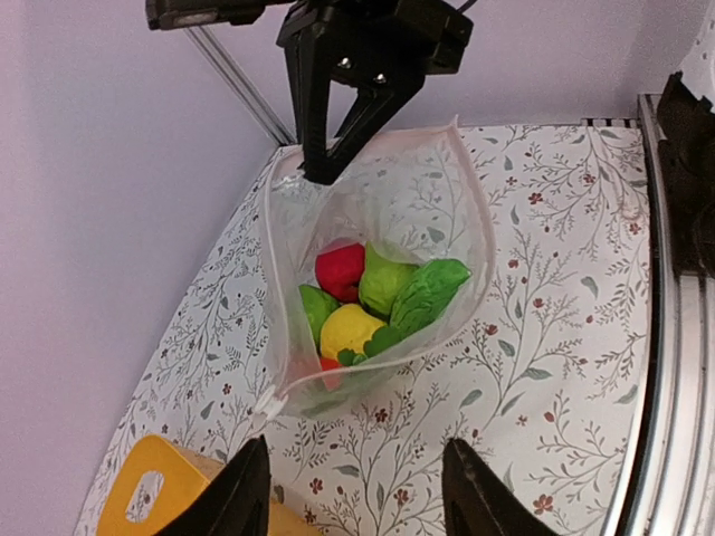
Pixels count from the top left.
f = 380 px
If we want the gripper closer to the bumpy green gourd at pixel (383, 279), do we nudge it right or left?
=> Right.
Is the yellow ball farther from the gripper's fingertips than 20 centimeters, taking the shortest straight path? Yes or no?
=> Yes.
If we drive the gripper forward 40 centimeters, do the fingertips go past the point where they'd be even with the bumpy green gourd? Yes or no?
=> Yes.
